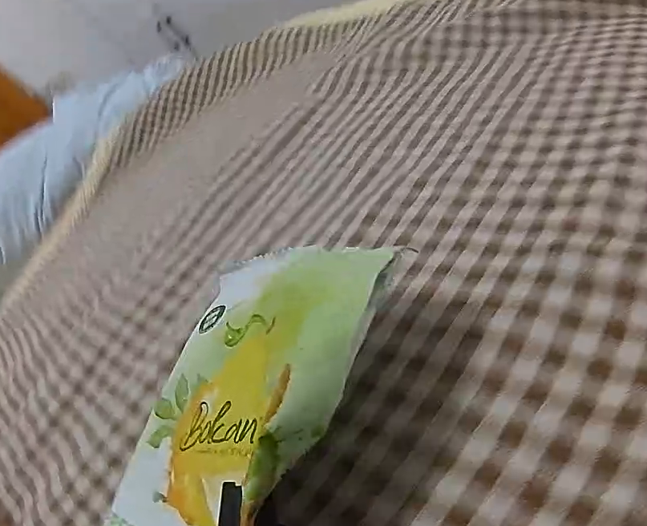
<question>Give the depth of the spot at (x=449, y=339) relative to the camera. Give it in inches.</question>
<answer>5.9</answer>
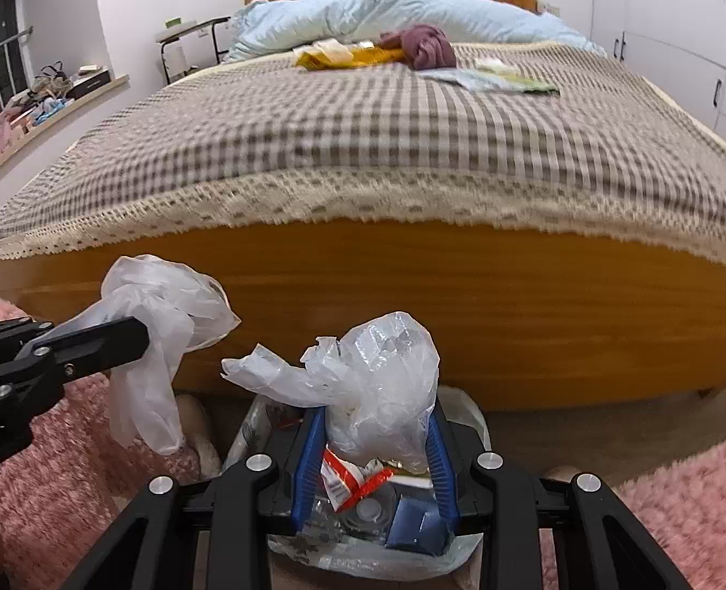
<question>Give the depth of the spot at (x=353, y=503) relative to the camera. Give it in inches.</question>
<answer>12.2</answer>
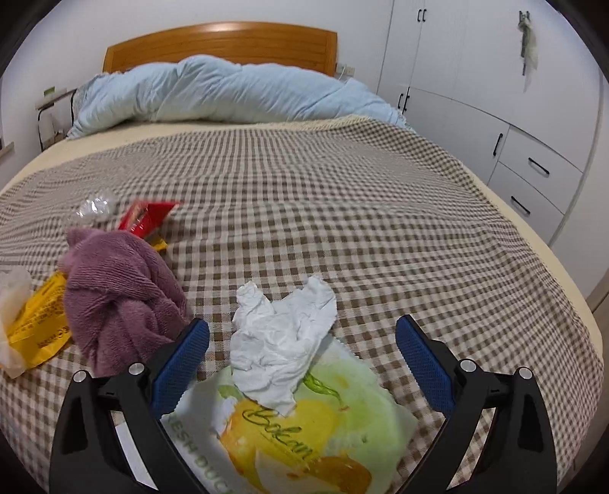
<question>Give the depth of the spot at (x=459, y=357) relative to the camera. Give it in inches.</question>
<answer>5.6</answer>
